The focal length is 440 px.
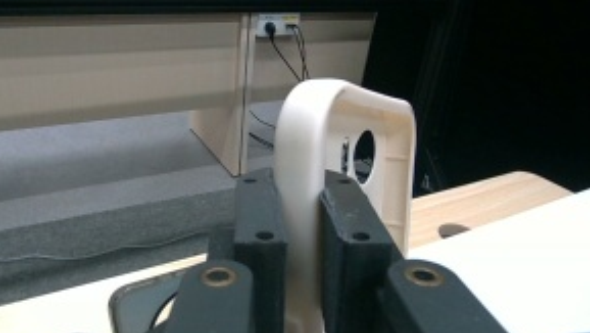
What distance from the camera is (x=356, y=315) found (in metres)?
0.081

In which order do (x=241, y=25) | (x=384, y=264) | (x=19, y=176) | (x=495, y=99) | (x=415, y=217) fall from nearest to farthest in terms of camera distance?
(x=384, y=264)
(x=415, y=217)
(x=495, y=99)
(x=241, y=25)
(x=19, y=176)

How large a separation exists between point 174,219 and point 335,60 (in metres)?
0.906

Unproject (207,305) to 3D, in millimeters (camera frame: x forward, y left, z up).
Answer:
(62, 13, -20)

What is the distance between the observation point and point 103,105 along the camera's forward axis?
1479mm

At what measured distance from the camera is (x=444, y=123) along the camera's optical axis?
152.8cm

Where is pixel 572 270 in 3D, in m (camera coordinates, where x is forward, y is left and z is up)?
(0.472, -0.281, -0.107)

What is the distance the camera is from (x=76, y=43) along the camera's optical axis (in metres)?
1.345

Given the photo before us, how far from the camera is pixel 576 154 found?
1176 mm

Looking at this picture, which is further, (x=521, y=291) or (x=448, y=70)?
(x=448, y=70)

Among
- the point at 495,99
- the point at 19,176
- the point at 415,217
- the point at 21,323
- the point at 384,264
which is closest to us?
the point at 384,264

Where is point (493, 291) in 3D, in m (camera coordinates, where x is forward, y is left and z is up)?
(0.430, -0.185, -0.118)

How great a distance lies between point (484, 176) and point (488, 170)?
24mm

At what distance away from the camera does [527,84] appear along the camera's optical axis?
1255mm

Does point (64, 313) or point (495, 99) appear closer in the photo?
point (64, 313)

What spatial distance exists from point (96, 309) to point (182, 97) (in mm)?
1320

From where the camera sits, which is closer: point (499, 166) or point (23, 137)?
point (499, 166)

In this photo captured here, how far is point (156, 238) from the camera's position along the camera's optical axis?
1.482 metres

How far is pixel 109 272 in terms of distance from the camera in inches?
51.47

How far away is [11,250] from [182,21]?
3.073 feet

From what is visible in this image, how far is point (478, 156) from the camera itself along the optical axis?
1.432m

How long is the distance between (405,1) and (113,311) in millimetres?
1350

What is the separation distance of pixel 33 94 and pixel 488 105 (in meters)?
1.406
